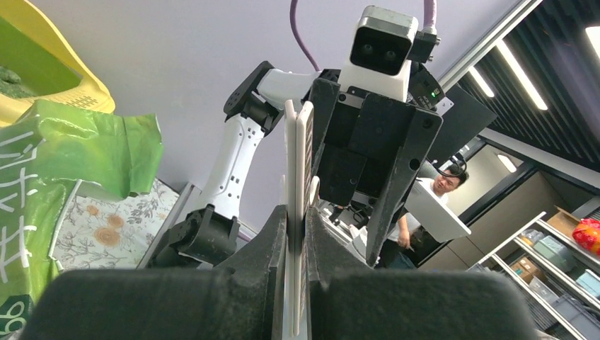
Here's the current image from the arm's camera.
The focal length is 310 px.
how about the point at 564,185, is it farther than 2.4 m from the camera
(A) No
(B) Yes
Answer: (B) Yes
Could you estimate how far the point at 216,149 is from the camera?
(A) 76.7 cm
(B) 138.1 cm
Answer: (A) 76.7 cm
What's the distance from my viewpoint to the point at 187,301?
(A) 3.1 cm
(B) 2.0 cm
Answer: (A) 3.1 cm
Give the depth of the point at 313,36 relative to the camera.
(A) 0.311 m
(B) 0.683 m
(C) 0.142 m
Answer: (B) 0.683 m
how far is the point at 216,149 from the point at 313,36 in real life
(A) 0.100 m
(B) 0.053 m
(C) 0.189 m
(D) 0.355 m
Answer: (D) 0.355 m
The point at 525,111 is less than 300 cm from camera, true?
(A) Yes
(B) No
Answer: (B) No
